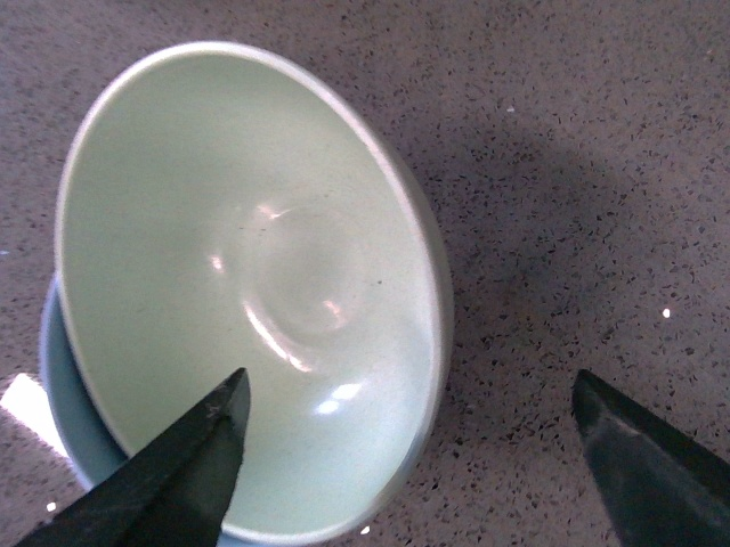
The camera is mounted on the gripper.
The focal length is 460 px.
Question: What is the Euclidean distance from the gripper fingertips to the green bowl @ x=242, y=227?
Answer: 11.0 cm

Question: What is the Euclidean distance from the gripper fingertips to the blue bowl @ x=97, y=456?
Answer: 10.7 cm

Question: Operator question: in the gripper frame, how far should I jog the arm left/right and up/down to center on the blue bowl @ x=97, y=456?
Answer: 9.3 cm to the left; 5.0 cm down

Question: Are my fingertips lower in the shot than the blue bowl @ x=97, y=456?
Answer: no

